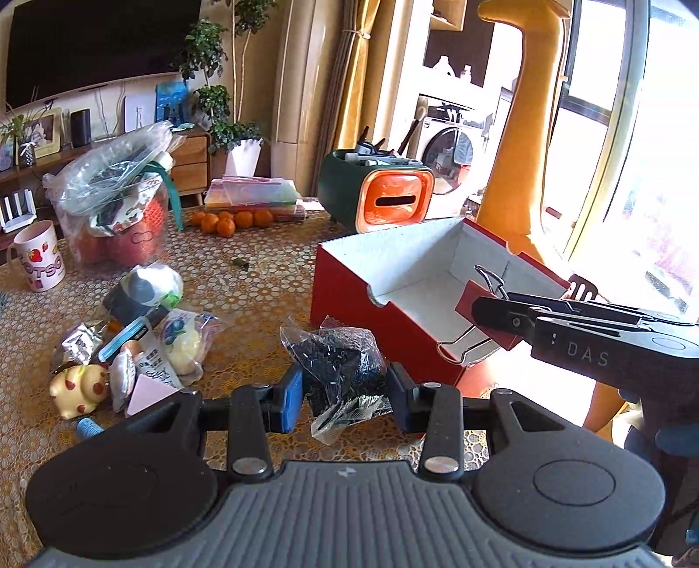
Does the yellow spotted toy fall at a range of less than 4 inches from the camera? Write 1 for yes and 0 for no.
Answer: 0
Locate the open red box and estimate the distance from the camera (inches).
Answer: (349, 280), 12.7 inches
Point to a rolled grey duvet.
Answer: No rolled grey duvet visible.
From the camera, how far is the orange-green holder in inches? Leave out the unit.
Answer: 22.3
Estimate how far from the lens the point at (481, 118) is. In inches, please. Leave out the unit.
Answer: 77.4
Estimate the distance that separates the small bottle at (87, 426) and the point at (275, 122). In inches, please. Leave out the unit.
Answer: 72.0
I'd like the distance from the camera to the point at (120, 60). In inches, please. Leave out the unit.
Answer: 43.6
